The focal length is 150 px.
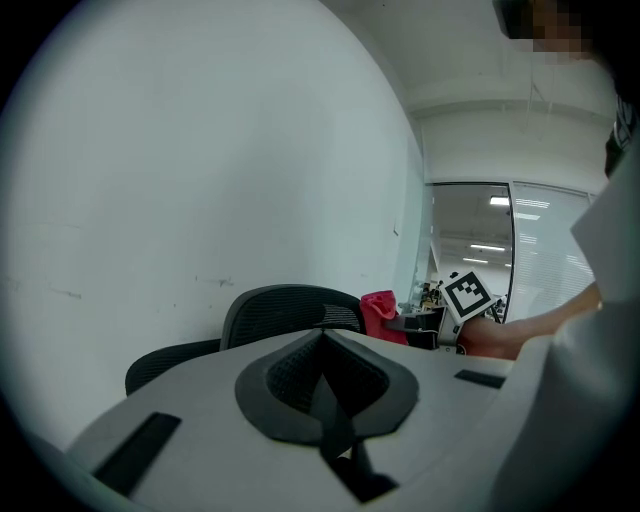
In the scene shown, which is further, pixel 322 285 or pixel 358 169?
pixel 358 169

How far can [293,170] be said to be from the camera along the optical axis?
0.323 meters

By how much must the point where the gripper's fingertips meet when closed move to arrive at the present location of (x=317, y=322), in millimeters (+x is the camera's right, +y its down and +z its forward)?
(-14, 66, 143)

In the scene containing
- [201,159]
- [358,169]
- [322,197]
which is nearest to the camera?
[201,159]

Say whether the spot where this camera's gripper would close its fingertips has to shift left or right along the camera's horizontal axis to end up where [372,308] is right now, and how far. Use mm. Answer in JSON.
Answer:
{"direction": "right", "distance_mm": 94}

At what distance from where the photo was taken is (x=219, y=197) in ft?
0.742

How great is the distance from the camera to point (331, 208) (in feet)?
1.392

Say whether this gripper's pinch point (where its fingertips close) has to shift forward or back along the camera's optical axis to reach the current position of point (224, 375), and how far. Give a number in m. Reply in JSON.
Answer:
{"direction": "back", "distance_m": 0.060}

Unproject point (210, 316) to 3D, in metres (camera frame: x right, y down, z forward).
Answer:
(-0.203, 0.113, 0.229)

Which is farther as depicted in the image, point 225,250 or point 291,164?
point 291,164

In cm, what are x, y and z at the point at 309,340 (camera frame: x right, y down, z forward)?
(-0.7, 5.5, 9.0)

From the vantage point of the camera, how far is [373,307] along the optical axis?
28.0 cm

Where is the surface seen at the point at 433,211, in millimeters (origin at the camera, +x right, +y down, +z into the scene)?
(1287, -502, 1461)

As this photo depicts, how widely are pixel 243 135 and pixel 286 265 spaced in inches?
11.45

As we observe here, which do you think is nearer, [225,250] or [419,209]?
[225,250]

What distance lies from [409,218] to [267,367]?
117.0 cm

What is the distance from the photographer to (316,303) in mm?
258

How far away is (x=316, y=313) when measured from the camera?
253 mm

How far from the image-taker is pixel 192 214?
0.199 metres

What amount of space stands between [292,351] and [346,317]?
24.6cm

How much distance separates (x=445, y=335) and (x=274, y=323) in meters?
0.243

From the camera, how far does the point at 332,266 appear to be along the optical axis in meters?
0.453

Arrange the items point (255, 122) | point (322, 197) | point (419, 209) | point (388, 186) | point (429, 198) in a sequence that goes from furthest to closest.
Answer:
point (429, 198)
point (419, 209)
point (388, 186)
point (322, 197)
point (255, 122)

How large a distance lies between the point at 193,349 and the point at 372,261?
64.0 cm

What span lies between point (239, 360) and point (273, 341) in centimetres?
2.6

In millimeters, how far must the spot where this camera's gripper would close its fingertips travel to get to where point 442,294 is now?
194

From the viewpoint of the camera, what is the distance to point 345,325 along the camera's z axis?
295 millimetres
